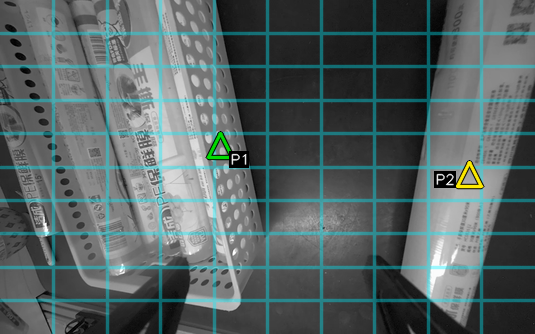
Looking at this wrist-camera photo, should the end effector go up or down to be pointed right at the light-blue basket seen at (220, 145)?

up

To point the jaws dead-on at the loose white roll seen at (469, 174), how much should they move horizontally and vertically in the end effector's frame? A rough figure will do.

5in right / 1in up

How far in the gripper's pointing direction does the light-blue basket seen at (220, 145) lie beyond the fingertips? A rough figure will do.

4in

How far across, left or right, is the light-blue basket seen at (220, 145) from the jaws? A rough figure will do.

2in left

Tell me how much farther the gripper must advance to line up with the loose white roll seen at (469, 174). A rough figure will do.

2in

